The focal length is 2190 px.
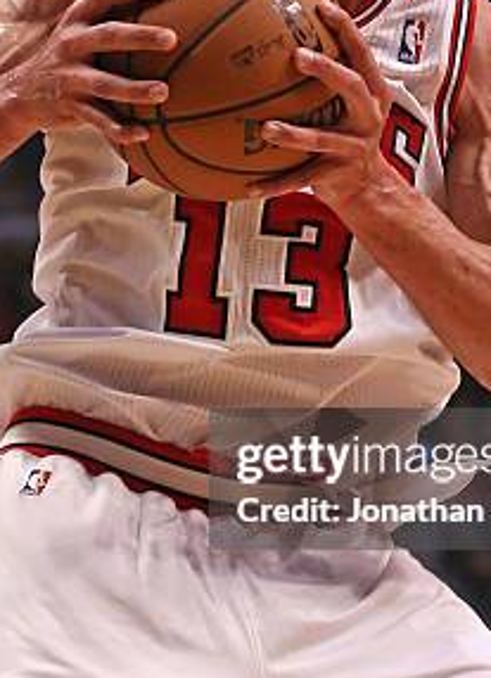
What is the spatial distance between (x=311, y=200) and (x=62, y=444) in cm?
48

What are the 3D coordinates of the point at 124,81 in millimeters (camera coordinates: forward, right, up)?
(2604, -144, 306)

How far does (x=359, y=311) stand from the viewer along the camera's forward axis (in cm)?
304

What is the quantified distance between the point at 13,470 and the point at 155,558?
24cm

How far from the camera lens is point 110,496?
9.70ft

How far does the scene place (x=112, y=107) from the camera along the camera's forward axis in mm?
2658

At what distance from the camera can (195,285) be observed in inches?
118

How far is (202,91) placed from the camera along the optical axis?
2625 millimetres

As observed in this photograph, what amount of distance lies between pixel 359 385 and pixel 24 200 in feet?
48.5

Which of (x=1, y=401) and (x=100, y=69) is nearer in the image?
(x=100, y=69)

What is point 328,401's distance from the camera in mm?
3053

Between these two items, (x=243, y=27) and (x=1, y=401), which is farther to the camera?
(x=1, y=401)

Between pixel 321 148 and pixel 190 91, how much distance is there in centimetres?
18

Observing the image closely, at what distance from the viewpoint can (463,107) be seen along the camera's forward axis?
3152mm

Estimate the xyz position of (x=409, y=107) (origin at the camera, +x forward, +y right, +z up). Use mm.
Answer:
(3100, 232, 328)

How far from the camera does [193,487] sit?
2998mm

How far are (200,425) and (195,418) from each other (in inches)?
0.5

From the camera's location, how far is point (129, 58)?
2657 millimetres

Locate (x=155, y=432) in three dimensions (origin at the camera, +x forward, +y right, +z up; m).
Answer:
(3.00, -0.12, -0.13)

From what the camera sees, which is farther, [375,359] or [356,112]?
[375,359]

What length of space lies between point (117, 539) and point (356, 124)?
68 cm
